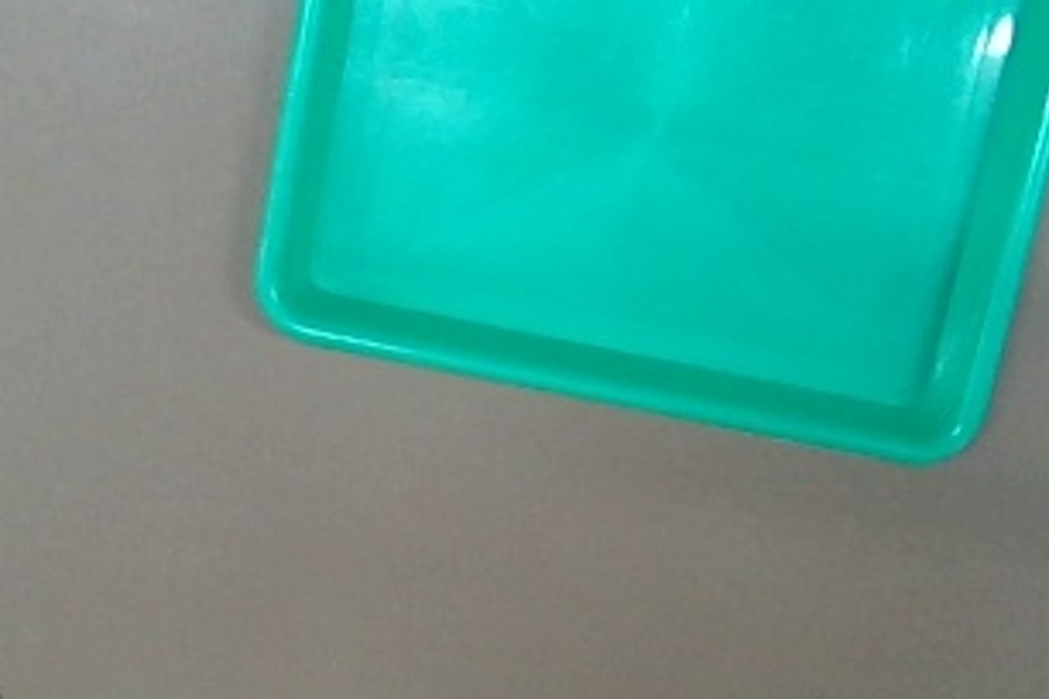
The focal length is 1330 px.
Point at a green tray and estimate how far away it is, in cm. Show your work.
Pixel: (673, 118)
Edges: (290, 46), (1043, 196)
Size in the image = √((1043 − 290)² + (196 − 46)²) = 768 px
True size ≈ 33.9 cm
Distance = focal length × true size / size in the image = 1330 × 33.9 / 768 = 58.7 cm
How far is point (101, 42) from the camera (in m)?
0.614
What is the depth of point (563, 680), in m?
0.659
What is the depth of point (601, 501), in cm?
64.1
